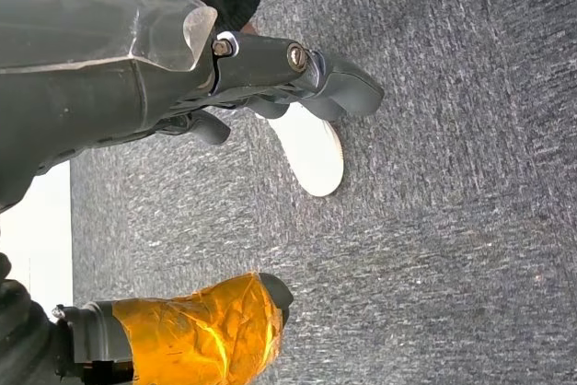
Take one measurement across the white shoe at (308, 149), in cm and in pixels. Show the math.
Physical span ≈ 9.6 cm
Opposite edges: (288, 160), (336, 136)
Span in pixels = √((336 - 288)² + (160 - 136)²) = 54 px
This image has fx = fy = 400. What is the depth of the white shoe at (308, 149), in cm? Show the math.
Distance = focal length · physical span / span in pixels = 400 · 9.6 / 54 = 71.1 cm
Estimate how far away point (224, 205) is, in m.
0.84
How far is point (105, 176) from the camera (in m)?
1.19
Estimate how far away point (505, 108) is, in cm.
50.7
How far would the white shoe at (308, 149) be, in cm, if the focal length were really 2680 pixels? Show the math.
Distance = focal length · physical span / span in pixels = 2680 · 9.6 / 54 = 476.4 cm
